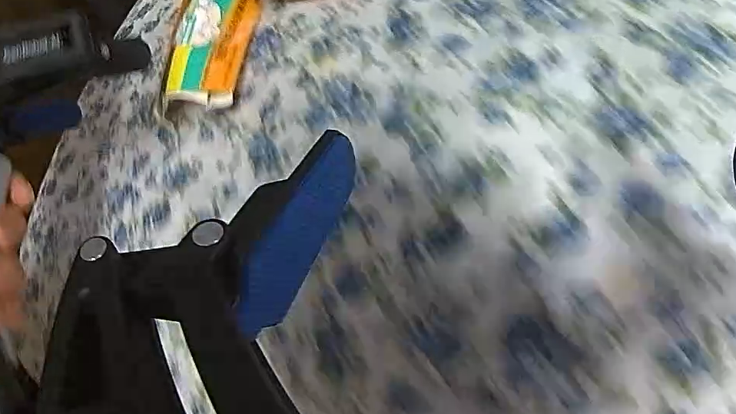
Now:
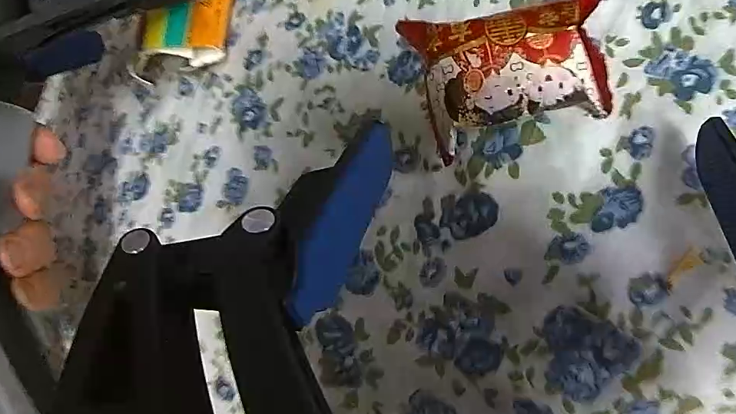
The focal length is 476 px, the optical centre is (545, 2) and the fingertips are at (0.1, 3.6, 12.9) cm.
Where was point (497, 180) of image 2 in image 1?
[467, 211]
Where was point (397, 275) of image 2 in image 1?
[385, 287]
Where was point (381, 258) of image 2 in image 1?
[372, 273]
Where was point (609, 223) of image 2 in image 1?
[558, 247]
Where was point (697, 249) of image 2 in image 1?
[630, 270]
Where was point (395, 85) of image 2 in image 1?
[388, 136]
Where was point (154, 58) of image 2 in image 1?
[175, 104]
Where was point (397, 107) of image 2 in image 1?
[389, 153]
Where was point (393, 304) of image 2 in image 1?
[381, 311]
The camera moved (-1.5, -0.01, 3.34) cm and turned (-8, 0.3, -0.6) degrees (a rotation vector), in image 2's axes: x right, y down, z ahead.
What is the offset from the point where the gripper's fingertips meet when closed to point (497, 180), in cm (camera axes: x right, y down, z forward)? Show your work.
Match in image 1: (467, 211)
Lens distortion: too large to triangulate
Depth ≈ 13.2 cm
Right of the camera ≈ -1.4 cm
Down from the camera ≈ 5.2 cm
Offset = (right, down, depth) - fingertips = (-1.4, 5.2, 13.2) - (0.1, 3.6, 12.9) = (-1.5, 1.6, 0.3) cm
Would closing now pinch that exact spot? maybe
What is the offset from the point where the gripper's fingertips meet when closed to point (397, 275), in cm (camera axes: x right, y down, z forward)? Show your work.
Match in image 1: (385, 287)
Lens distortion: too large to triangulate
Depth ≈ 11.8 cm
Right of the camera ≈ -4.3 cm
Down from the camera ≈ 8.0 cm
Offset = (right, down, depth) - fingertips = (-4.3, 8.0, 11.8) - (0.1, 3.6, 12.9) = (-4.4, 4.4, -1.1) cm
Would closing now pinch that exact spot? no
